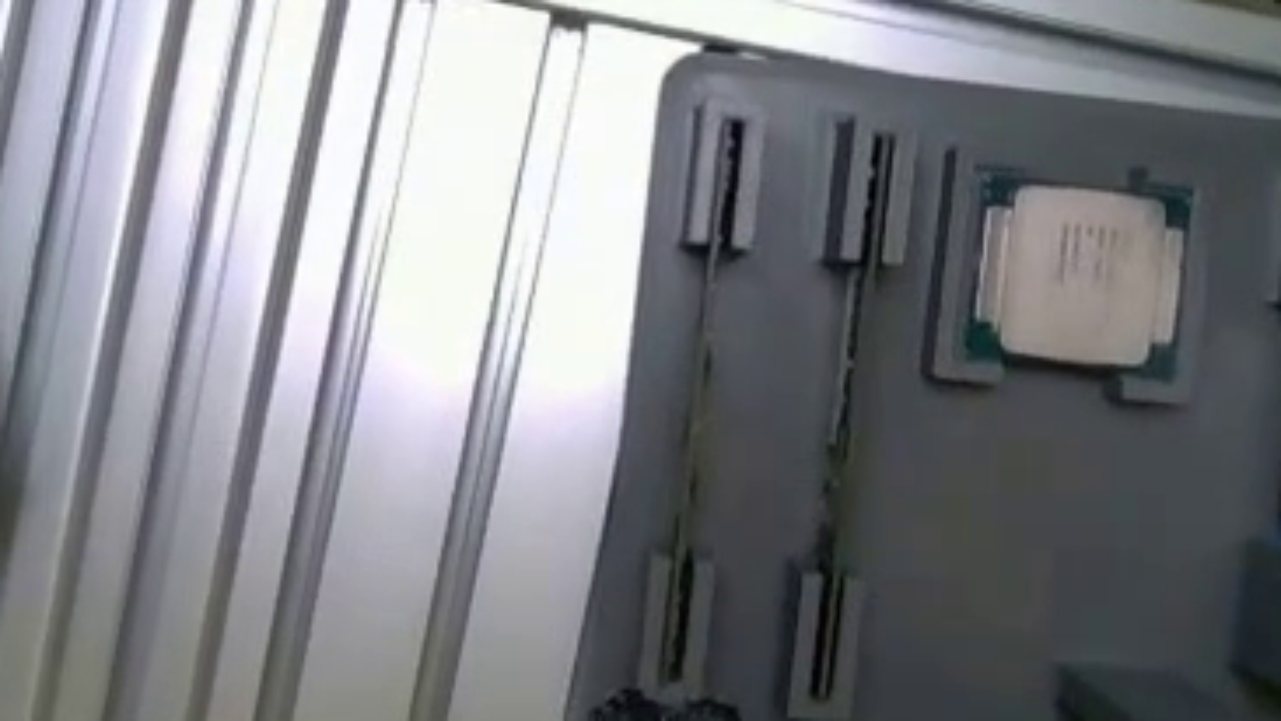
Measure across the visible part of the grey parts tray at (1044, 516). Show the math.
True size ≈ 16.6 cm
Opposite edges: (628, 424), (1279, 520)
Size in pixels = √((1279 - 628)² + (520 - 424)²) = 658 px
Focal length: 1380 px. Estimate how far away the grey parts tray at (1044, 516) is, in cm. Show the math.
Depth = focal length · true size / size in pixels = 1380 · 16.6 / 658 = 34.8 cm
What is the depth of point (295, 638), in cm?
35.4
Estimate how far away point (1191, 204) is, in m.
0.332
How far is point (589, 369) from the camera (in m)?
0.350
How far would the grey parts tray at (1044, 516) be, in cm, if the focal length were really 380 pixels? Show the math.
Depth = focal length · true size / size in pixels = 380 · 16.6 / 658 = 9.6 cm
